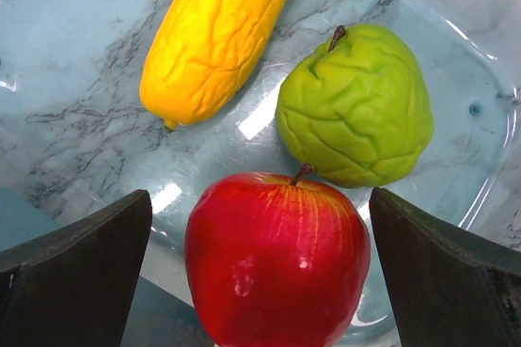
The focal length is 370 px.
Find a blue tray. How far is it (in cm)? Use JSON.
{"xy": [56, 63], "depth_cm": 20.2}
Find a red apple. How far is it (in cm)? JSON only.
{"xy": [277, 265], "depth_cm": 12.0}
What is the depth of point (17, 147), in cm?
20.1
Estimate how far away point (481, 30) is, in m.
0.207
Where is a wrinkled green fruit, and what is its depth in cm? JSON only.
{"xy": [355, 105], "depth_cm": 13.7}
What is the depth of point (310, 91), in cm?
14.2
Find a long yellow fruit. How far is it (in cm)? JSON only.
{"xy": [226, 16], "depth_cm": 15.7}
